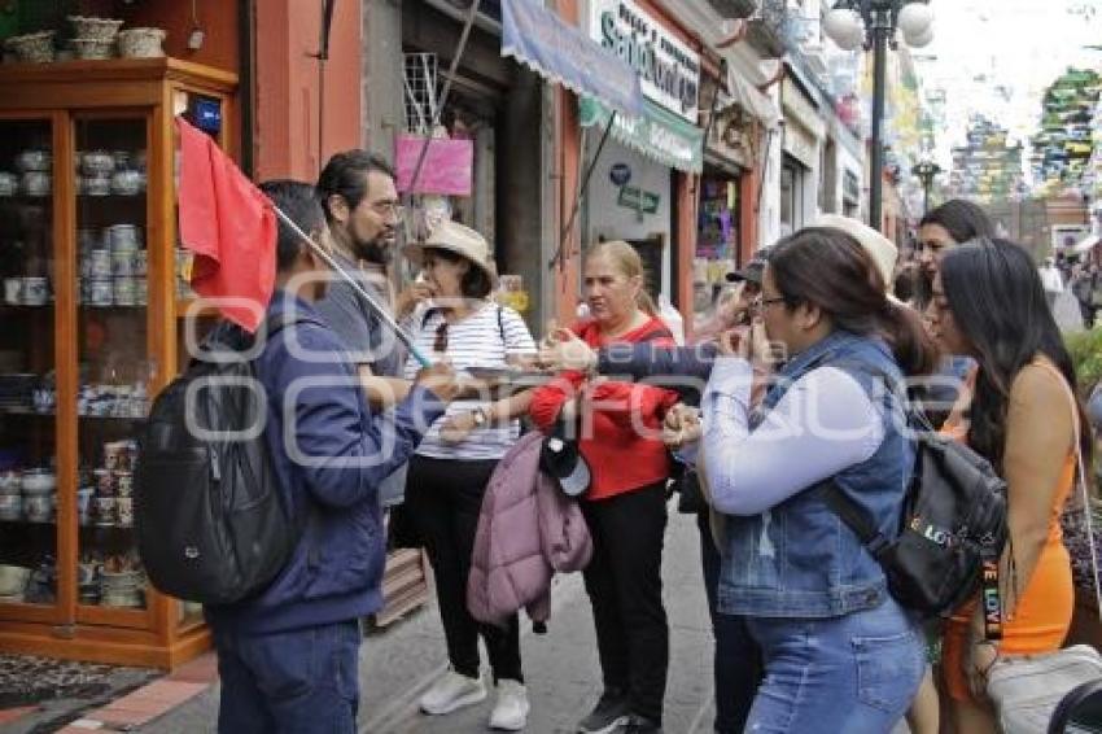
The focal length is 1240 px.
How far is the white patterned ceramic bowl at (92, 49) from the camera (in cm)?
508.6
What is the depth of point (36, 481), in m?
5.37
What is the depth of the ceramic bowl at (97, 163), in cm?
514.8
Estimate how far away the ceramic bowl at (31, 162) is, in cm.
521.5
